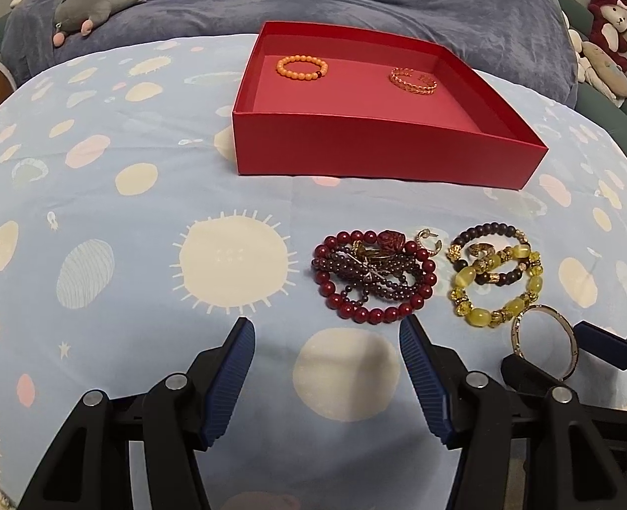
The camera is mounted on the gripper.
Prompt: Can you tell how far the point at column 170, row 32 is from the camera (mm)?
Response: ~637 mm

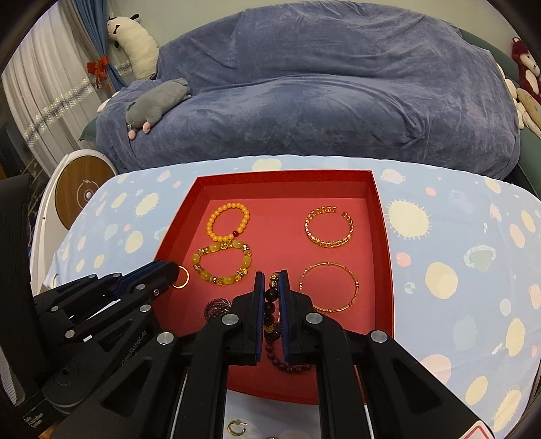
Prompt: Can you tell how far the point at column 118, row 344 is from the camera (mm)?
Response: ~63 mm

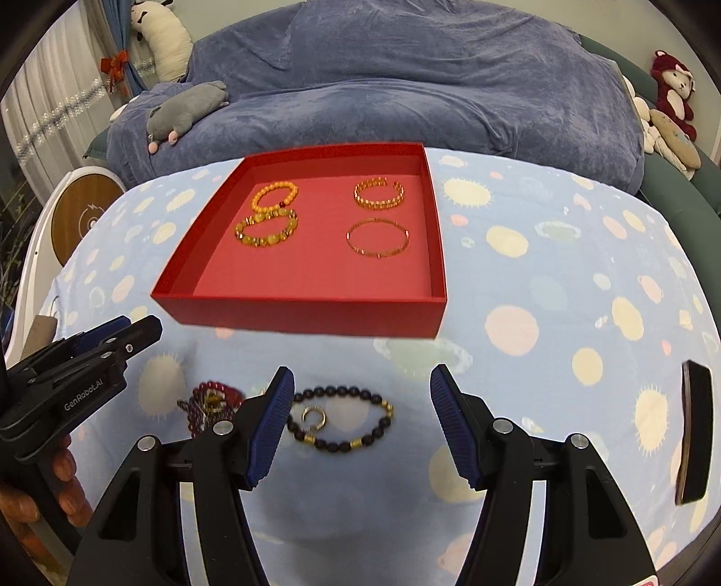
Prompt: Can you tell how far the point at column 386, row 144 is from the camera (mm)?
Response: ~303 mm

